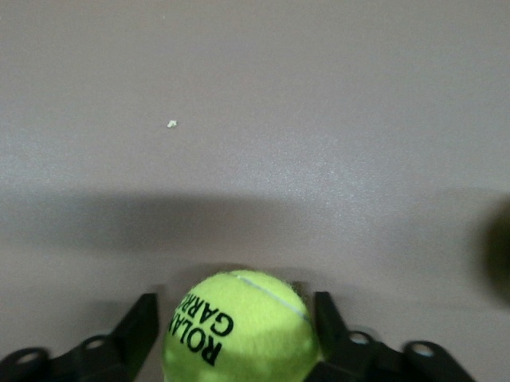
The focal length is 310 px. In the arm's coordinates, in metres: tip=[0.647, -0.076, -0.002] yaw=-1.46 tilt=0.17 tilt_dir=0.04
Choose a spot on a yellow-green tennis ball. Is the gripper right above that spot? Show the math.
Yellow-green tennis ball: pixel (239, 330)
Where the gripper would land: (236, 304)
Error right in the picture: about 0.004 m
Error up in the picture: about 0.008 m, after correcting for the viewing angle (in raw pixels, the point is below the landing spot)
Picture right, in the arm's axes = (cos(yaw), sin(yaw)) = (cos(-1.46), sin(-1.46)) = (0.111, -0.994)
Picture up, in the arm's axes = (-sin(yaw), cos(yaw)) = (0.994, 0.111)
Move = error right * picture right + error up * picture up = 0.004 * (0.111, -0.994) + 0.008 * (0.994, 0.111) = (0.008, -0.003) m
Target = tip + move = (0.647, -0.076) + (0.008, -0.003) = (0.655, -0.079) m
Distance to move = sqrt(0.008^2 + (-0.003)^2) = 0.009 m
Lined up (within 0.02 m)? 0.009 < 0.02, so yes
